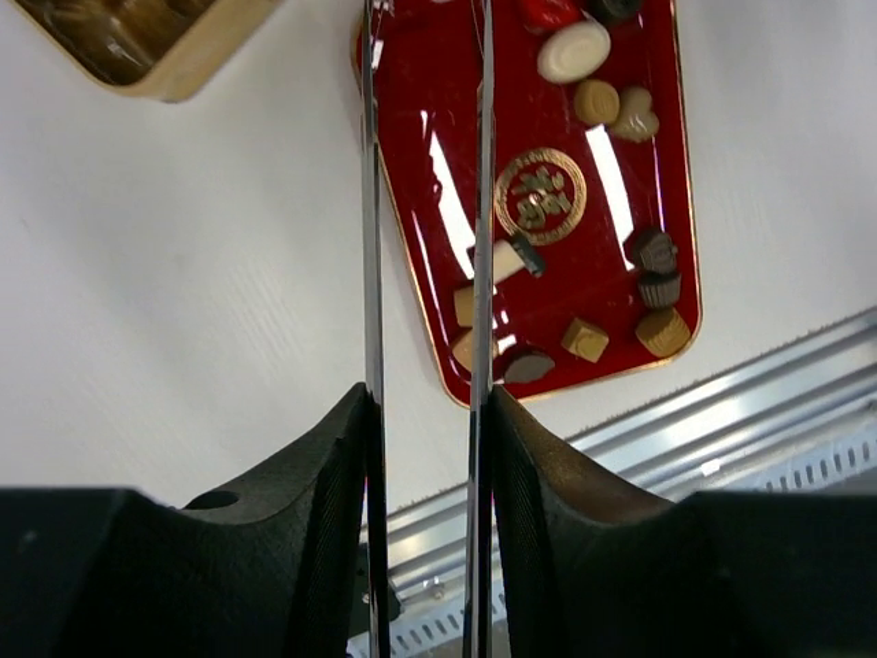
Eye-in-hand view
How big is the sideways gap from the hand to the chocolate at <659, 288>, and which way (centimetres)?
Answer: With respect to the gripper tips, the lateral displacement of the chocolate at <659, 288> is 13.7 cm to the right.
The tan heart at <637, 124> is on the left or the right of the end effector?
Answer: The lateral correction needed for the tan heart at <637, 124> is to the right.
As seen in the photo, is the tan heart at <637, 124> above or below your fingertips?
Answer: The tan heart at <637, 124> appears above the fingertips in the photo.
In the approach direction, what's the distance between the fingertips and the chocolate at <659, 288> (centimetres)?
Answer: Along the gripper's pointing direction, the chocolate at <659, 288> lies ahead of the fingertips by 14.4 cm.
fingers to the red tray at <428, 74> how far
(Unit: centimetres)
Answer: The gap between the jaw tips and the red tray at <428, 74> is about 21.0 cm.
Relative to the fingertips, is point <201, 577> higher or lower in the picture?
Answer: In the picture, point <201, 577> appears lower than the fingertips.
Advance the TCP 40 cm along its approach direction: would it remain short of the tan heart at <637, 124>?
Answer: Nope.
